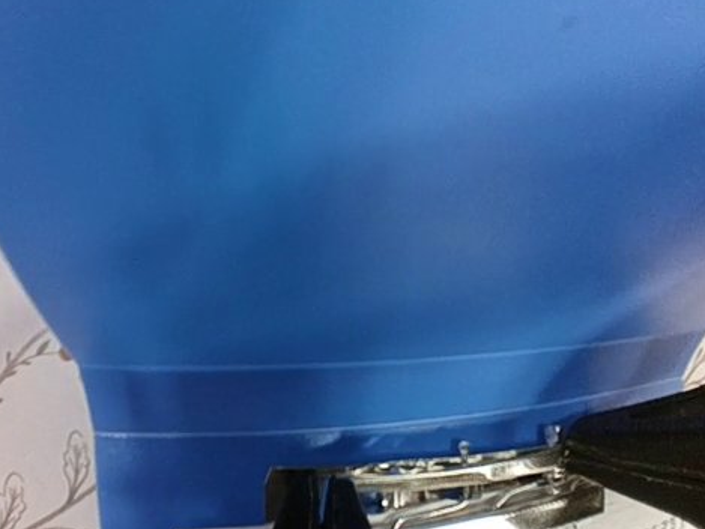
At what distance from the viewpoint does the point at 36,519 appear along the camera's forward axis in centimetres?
8.6

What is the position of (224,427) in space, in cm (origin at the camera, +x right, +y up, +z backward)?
(-2.5, -3.2, -9.5)

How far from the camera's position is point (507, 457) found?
0.364ft

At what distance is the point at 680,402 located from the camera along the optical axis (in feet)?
0.298

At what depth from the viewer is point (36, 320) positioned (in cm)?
9.1

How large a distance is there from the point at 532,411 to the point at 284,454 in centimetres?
5.9

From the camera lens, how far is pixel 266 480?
0.098m

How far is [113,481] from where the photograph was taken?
89 millimetres

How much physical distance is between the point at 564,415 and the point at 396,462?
0.045m

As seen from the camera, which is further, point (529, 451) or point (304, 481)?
point (529, 451)

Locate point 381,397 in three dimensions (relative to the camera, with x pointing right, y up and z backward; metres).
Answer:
(0.006, -0.028, -0.104)

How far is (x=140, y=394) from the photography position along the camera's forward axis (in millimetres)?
90

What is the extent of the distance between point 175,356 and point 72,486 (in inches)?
1.56

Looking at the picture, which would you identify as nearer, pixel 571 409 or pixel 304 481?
pixel 304 481

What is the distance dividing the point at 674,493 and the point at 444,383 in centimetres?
5.6

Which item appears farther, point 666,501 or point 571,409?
point 571,409

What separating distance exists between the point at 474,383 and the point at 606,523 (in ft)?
0.201

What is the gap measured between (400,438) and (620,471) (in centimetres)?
4.9

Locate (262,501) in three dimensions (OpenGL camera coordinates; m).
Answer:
(-0.018, -0.049, -0.097)

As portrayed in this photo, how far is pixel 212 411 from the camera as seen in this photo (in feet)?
0.307

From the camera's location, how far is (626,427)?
9.5cm
